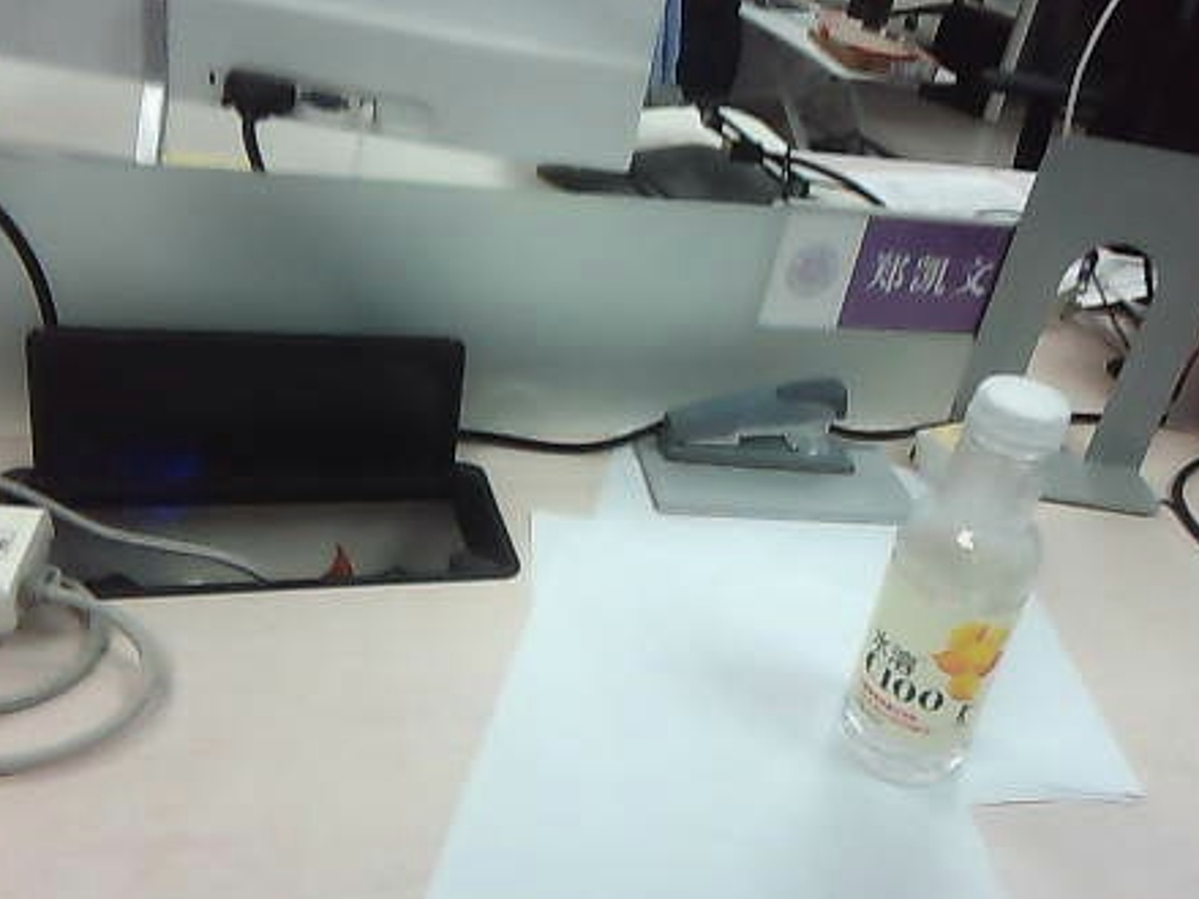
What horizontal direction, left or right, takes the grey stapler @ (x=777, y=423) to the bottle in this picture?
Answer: right
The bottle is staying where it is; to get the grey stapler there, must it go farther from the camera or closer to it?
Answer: closer
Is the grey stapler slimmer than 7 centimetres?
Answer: yep
